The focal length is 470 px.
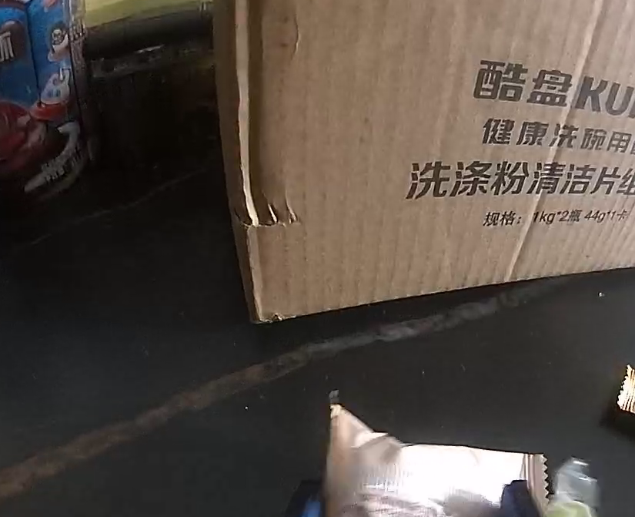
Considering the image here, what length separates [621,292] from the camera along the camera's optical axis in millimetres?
192

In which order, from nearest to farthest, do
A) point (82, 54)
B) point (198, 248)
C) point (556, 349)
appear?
point (556, 349)
point (198, 248)
point (82, 54)

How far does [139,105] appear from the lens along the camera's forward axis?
0.265m

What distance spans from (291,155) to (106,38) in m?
0.213

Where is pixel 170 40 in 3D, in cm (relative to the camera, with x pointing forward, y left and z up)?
(26.4, 9.5, 13.8)

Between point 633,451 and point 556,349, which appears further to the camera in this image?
point 556,349

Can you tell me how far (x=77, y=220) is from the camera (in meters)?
0.242

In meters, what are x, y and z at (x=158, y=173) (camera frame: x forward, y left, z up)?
(0.274, 0.097, 0.054)

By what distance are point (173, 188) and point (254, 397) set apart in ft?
0.490

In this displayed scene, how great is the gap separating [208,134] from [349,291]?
0.175m

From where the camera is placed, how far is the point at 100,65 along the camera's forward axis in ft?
0.828

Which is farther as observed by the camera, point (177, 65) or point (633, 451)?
point (177, 65)

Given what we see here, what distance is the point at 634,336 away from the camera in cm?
17.1

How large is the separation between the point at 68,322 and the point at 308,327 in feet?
0.345

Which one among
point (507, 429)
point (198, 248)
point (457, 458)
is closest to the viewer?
point (457, 458)

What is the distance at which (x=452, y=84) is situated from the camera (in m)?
0.124

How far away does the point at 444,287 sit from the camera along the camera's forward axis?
0.177m

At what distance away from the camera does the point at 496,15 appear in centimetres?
11.2

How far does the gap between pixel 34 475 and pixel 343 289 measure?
5.06 inches

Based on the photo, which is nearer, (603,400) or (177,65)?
(603,400)

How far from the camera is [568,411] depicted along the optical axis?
0.469 feet

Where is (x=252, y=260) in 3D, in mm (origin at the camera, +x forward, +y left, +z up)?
(149, 21, 0)

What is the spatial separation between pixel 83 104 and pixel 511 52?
246mm
